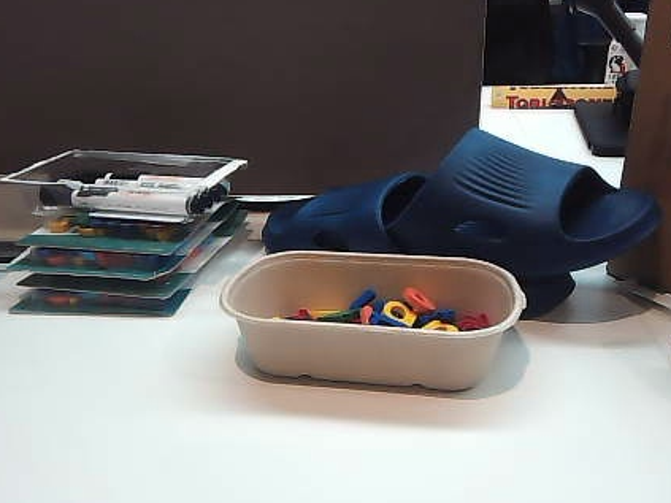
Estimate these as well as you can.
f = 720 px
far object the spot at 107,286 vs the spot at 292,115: the spot at 292,115
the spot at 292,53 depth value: 68.7 centimetres
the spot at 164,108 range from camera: 71.6 centimetres
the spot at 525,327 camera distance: 51.2 centimetres
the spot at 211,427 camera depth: 41.1 centimetres
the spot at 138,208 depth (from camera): 58.1 centimetres
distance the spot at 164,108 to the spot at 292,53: 13.8 centimetres
